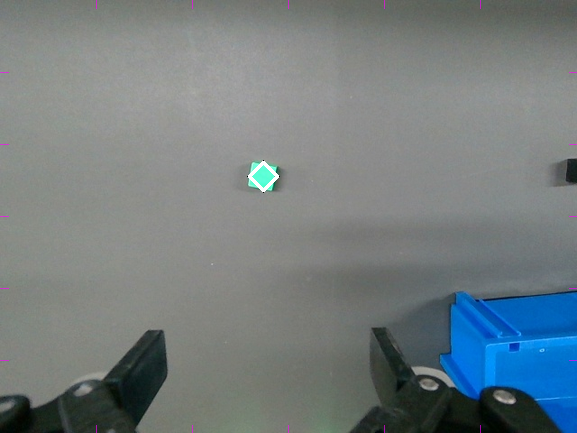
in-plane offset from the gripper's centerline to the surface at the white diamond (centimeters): 3 to the left; 10 up
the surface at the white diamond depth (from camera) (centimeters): 53
